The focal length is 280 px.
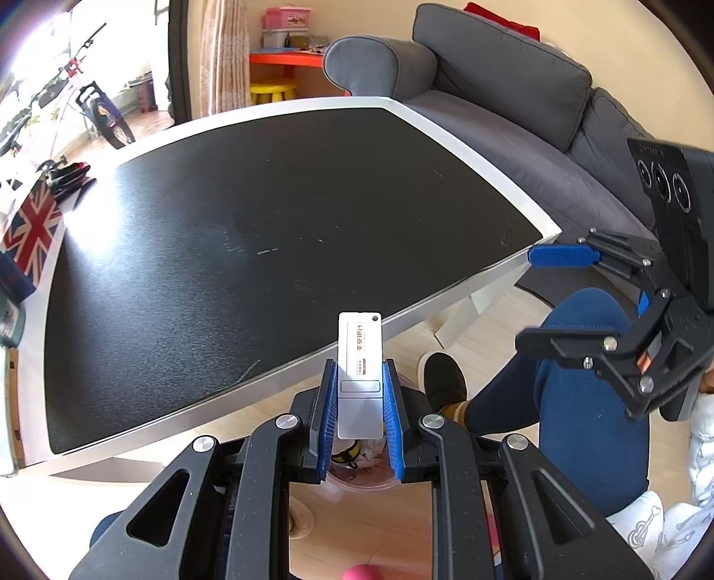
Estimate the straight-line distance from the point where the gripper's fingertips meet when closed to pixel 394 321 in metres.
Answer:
0.097

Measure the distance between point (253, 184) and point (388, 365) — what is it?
0.274m

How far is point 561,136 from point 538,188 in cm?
60.0

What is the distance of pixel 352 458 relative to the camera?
0.519 meters

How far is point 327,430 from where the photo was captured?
0.258ft

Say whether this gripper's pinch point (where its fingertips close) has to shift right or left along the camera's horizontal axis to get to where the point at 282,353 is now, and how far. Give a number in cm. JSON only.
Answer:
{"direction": "left", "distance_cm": 5.4}

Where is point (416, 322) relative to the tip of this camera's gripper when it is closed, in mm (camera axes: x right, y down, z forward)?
(51, -17, 113)

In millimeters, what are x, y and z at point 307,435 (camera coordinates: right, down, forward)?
(-16, 41, 76)

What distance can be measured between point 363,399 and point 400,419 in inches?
1.35

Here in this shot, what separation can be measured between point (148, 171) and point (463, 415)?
68.3 cm

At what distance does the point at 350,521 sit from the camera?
0.457 meters

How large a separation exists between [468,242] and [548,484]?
274mm

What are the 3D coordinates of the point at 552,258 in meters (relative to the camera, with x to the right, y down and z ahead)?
(0.148, -0.034, 0.171)

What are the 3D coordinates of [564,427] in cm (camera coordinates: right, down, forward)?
(21.3, 12.9, 20.5)

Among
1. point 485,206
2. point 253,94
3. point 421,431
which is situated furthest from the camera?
point 253,94

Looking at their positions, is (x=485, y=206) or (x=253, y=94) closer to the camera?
(x=485, y=206)

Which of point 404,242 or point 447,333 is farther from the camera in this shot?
point 447,333

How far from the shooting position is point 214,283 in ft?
0.677

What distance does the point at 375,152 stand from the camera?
363mm

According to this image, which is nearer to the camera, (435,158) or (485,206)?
(485,206)

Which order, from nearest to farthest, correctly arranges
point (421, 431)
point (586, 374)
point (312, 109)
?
point (421, 431) < point (586, 374) < point (312, 109)

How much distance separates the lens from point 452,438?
2.70 inches

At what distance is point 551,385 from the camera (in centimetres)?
24.4

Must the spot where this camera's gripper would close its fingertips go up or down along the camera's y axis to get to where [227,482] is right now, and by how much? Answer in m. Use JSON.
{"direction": "down", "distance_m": 0.019}

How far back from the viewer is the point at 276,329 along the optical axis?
195 mm

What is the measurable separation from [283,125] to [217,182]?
19.4 cm

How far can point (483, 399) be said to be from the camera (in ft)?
1.343
